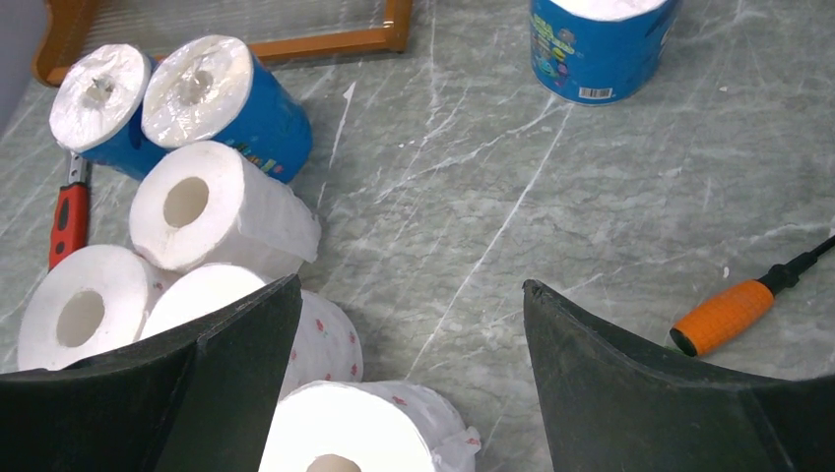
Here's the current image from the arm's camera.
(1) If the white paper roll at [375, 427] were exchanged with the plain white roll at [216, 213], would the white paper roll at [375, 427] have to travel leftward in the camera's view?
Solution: Yes.
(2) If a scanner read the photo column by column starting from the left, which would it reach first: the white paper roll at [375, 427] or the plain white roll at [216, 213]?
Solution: The plain white roll.
